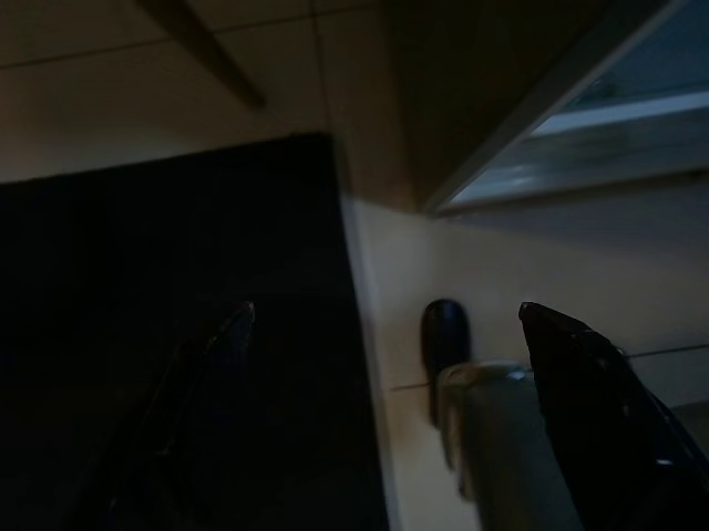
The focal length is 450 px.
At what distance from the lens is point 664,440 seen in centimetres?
6.6

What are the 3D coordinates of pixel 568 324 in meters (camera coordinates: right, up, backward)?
(0.045, -0.012, -0.093)

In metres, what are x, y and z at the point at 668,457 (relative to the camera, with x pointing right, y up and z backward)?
(0.046, -0.028, -0.064)

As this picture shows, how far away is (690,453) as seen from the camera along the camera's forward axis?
64 millimetres

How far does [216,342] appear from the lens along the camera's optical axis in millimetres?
85

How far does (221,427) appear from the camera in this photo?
3.30 inches

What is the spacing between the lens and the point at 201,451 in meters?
0.075

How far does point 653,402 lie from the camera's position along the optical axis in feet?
0.233

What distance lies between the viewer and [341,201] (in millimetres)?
596

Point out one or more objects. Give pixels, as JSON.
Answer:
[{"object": "black mat", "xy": [166, 333]}]

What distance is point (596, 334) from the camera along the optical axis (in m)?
0.087
